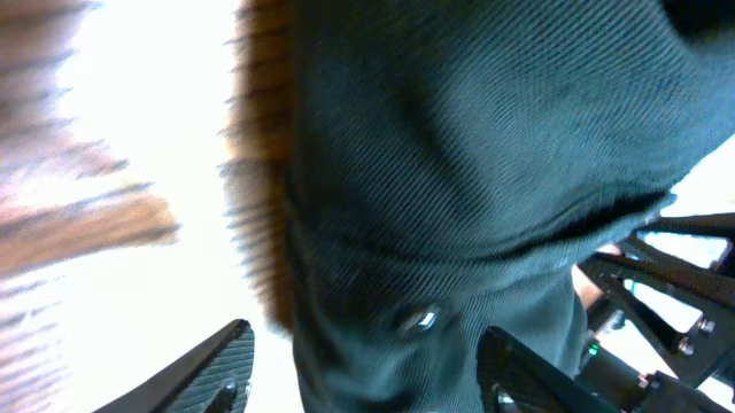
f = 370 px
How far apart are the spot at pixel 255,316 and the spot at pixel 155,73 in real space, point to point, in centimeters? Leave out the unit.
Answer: 8.6
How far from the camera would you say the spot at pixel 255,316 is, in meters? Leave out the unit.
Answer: 0.134
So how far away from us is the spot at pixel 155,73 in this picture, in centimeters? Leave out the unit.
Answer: 8.2
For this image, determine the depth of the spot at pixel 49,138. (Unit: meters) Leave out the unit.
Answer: 0.076
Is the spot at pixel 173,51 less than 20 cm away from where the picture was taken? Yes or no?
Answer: yes
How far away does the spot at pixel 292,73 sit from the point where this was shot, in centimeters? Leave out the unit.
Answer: 9.9
